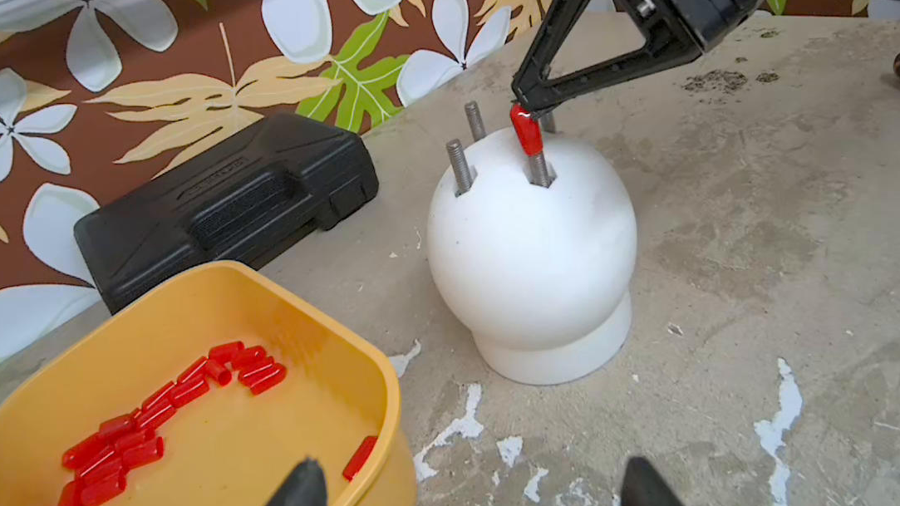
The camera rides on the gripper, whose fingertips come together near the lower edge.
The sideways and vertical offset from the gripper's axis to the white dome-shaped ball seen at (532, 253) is 3cm right and 6cm down.
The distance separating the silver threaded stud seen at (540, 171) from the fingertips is 19cm.
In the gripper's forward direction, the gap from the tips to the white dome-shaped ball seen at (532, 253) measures 16cm.
